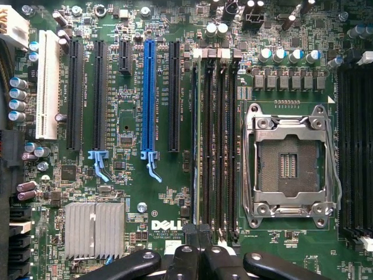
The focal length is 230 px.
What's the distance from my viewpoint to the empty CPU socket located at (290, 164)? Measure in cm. 19.1 cm
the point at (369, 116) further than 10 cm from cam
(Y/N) Y
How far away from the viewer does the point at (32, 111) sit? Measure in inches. 7.5 in
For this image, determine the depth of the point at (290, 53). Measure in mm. 196 mm
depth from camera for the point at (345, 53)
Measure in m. 0.197 m
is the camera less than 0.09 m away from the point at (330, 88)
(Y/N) N
